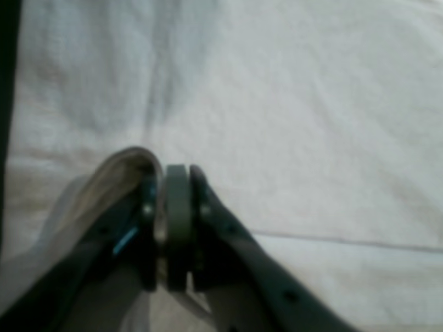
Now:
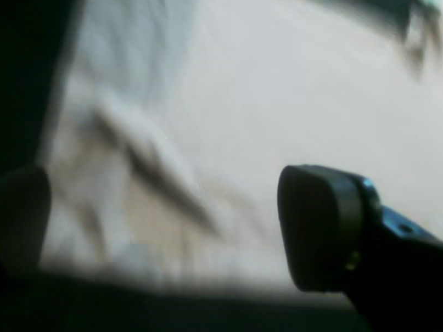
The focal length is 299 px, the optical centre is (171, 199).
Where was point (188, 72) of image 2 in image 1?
[218, 92]
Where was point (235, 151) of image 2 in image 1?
[287, 215]
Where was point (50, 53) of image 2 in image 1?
[3, 97]
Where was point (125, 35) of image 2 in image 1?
[120, 44]
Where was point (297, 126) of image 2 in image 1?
[381, 157]
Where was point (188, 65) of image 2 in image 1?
[218, 80]
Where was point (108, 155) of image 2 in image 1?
hidden
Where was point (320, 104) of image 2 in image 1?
[419, 113]
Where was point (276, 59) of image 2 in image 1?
[356, 47]
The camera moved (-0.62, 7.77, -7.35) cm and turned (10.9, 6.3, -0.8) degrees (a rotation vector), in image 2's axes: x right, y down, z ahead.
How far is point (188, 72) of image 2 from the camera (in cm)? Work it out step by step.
In image 1: (218, 92)
Lens distortion: small
With the camera's turn undone = (218, 92) rotated by (-10.9, -6.3, 0.8) degrees = (184, 154)
Parallax in y = 154 - 72 = 82 px
Pixels from centre = 154 - 199 = -45 px
Depth = (focal length * move down - pixels from centre * move ahead) / parallax = (299 * 7.77 - (-45) * (-7.35)) / 82 = (2323.23 - 330.75) / 82 = 1992.48 / 82 = 24.3 cm
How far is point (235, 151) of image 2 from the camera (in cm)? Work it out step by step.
In image 1: (287, 215)
Lens distortion: small
With the camera's turn undone = (287, 215) rotated by (-10.9, -6.3, 0.8) degrees = (253, 273)
Parallax in y = 273 - 151 = 122 px
Pixels from centre = 273 - 199 = 74 px
Depth = (focal length * move down - pixels from centre * move ahead) / parallax = (299 * 7.77 - 74 * (-7.35)) / 122 = (2323.23 - (-543.9)) / 122 = 2867.13 / 122 = 23.5 cm
